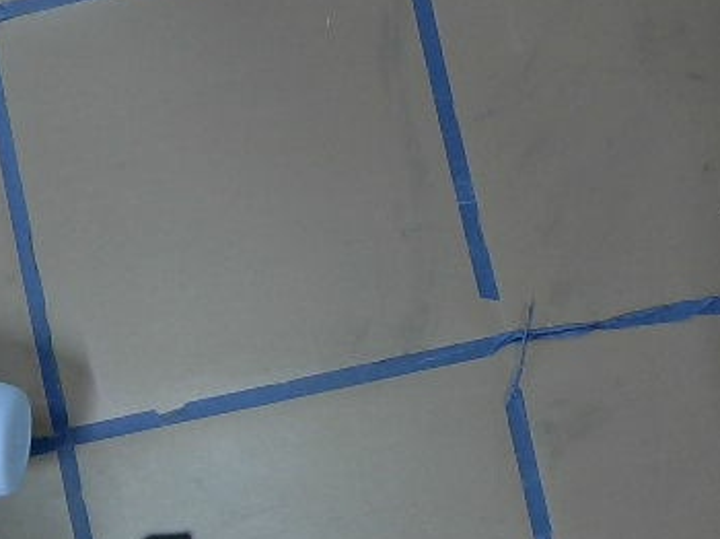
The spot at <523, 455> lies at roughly 501 mm from the camera.
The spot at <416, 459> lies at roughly 509 mm from the camera.
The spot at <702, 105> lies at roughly 482 mm from the camera.
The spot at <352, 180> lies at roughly 510 mm from the camera.
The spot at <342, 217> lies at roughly 512 mm from the camera.
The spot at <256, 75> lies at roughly 516 mm from the camera.
